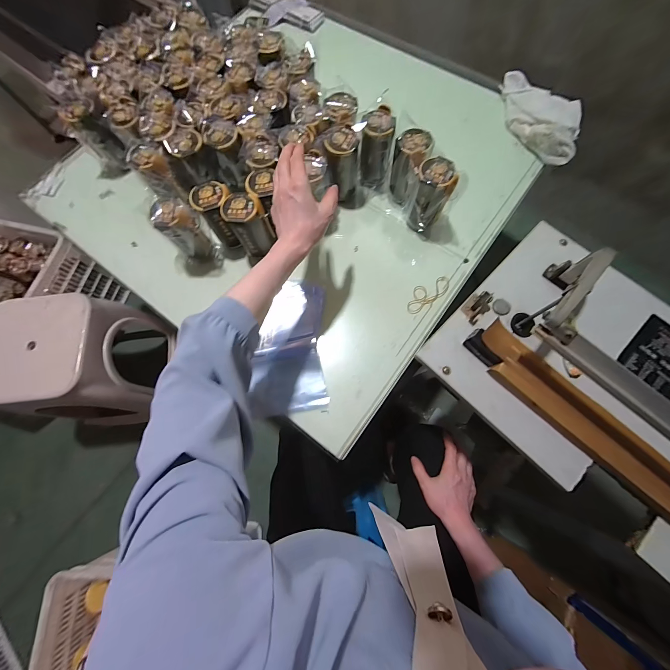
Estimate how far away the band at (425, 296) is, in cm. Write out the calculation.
Endpoints: (407, 305), (449, 282)
True size ~ 10.0 cm
Size in the image = sqrt((449 - 407)**2 + (305 - 282)**2) = 48 px
Focal length ~ 280 px
Distance from the camera = focal length * true size / size in the image = 280 * 10.0 / 48 = 58.3 cm
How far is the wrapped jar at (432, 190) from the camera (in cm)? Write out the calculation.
Endpoints: (447, 158), (409, 227)
True size ~ 16.0 cm
Size in the image = sqrt((447 - 409)**2 + (227 - 158)**2) = 79 px
Distance from the camera = focal length * true size / size in the image = 280 * 16.0 / 79 = 56.7 cm
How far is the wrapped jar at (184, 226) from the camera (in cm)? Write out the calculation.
Endpoints: (155, 200), (215, 259)
True size ~ 17.0 cm
Size in the image = sqrt((215 - 155)**2 + (259 - 200)**2) = 84 px
Distance from the camera = focal length * true size / size in the image = 280 * 17.0 / 84 = 56.7 cm
